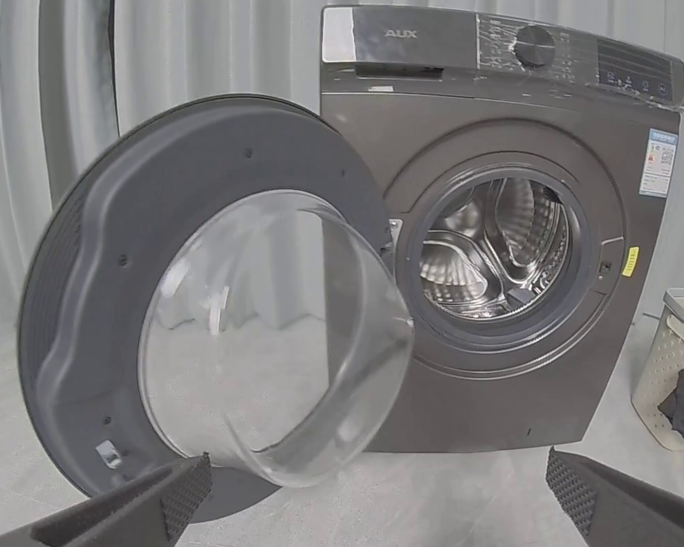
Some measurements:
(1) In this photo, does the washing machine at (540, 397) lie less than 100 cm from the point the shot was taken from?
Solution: yes
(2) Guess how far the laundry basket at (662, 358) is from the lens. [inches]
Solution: 26.4 in
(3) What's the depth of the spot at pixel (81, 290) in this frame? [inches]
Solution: 8.4 in
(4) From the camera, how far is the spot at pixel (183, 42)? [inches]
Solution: 34.3 in
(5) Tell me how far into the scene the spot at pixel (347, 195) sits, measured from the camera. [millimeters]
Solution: 402 mm
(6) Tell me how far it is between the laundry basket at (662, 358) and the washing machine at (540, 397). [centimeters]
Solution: 39.1 cm
